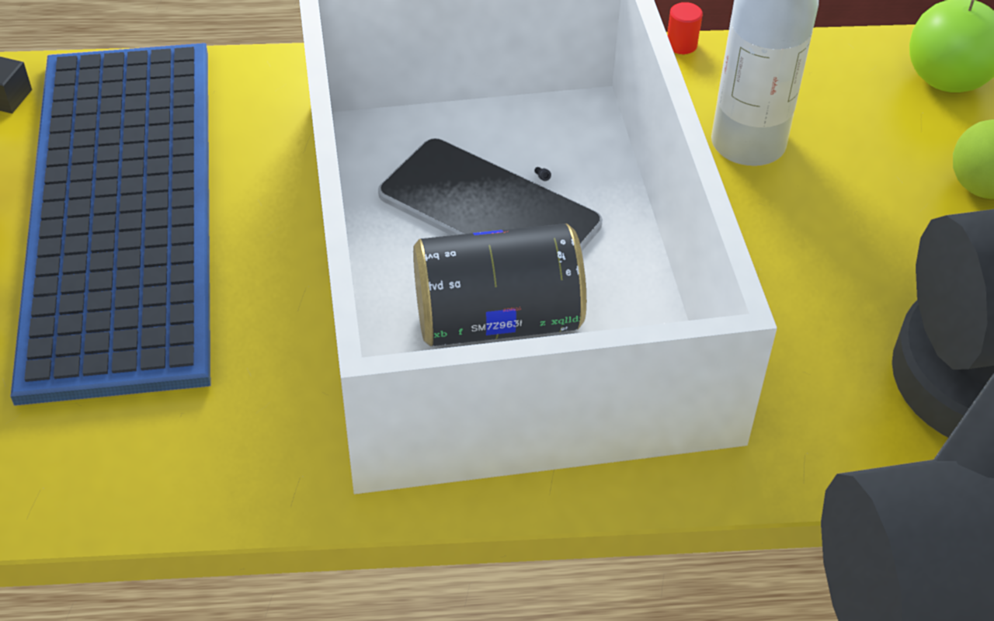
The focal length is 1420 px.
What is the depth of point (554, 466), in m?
0.920
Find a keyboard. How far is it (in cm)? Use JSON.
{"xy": [118, 228], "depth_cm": 104.1}
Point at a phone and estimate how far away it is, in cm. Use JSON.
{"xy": [477, 195], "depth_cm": 107.3}
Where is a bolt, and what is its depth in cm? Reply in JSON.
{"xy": [543, 173], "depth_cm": 107.8}
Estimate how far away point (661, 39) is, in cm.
102.6
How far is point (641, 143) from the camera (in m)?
1.087
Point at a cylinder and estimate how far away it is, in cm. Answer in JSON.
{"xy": [684, 28], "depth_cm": 118.1}
